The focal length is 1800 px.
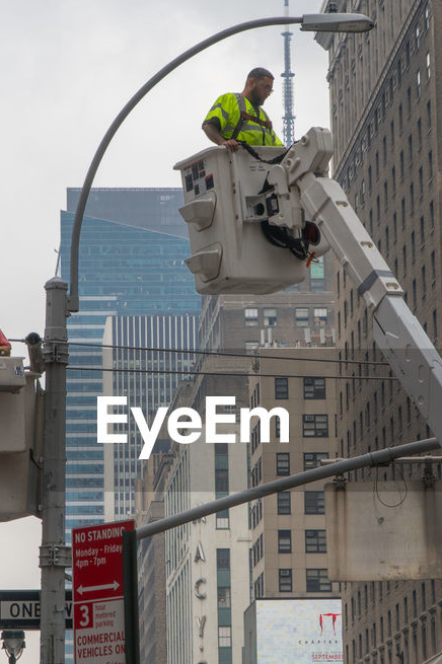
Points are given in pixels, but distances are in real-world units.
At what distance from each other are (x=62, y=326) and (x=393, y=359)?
3250 millimetres

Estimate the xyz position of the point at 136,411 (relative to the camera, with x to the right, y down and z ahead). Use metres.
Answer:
(-2.38, 2.22, 50.41)

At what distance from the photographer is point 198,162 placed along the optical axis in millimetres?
16171

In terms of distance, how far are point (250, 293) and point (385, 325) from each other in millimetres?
1639

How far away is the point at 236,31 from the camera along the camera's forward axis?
1848 cm

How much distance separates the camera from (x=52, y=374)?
1578 centimetres

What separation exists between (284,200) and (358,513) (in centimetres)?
780

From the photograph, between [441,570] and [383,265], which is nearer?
[383,265]

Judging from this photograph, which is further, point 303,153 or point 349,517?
point 349,517

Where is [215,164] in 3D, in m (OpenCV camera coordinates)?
(-0.05, -1.49, 16.11)

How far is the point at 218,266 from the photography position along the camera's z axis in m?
16.0

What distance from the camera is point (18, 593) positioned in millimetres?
18564

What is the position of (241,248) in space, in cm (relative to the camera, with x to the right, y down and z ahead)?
(18, -74, 1610)

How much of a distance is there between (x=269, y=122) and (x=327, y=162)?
35.4 inches

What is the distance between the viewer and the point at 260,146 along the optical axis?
53.6ft

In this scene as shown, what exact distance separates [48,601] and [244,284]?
3320 mm

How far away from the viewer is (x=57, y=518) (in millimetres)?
15240

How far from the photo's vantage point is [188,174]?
16.3 m

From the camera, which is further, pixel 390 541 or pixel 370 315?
pixel 390 541

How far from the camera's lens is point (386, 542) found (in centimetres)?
2320

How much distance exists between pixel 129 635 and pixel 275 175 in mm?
7164
